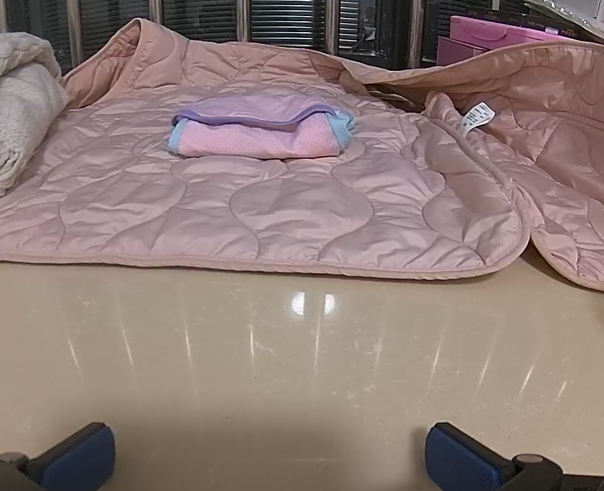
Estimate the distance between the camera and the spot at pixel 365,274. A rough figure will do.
around 0.24 metres
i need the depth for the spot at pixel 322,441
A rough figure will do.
around 0.15 metres
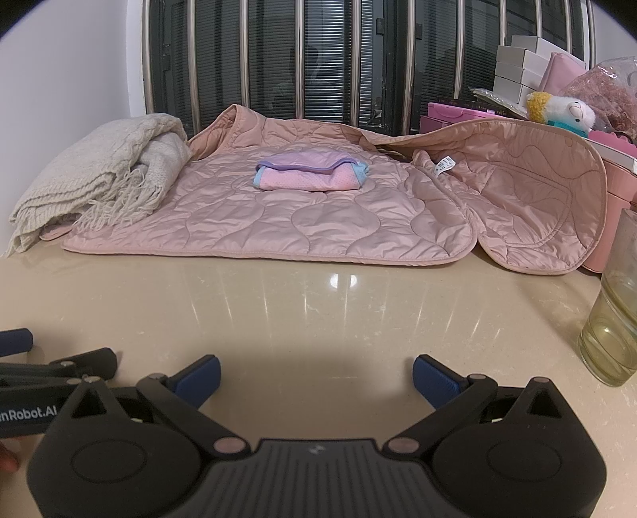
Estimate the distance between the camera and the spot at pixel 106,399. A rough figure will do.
around 0.06 metres
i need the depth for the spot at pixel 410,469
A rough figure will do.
around 0.05 metres
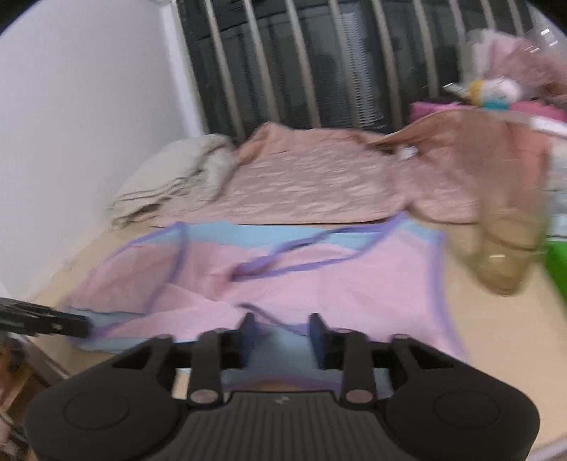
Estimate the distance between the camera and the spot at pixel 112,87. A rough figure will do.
around 0.56 metres
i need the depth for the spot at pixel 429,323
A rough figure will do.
around 0.18 metres
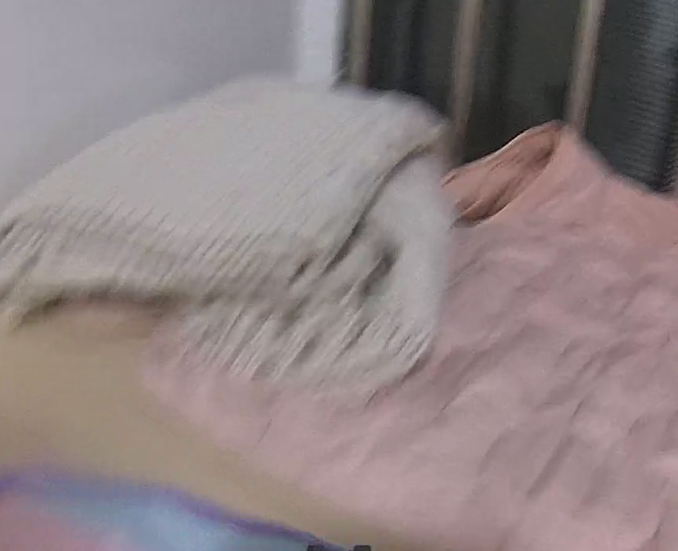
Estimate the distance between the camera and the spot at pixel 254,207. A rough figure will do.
around 0.32 metres
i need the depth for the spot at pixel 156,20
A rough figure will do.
around 0.55 metres
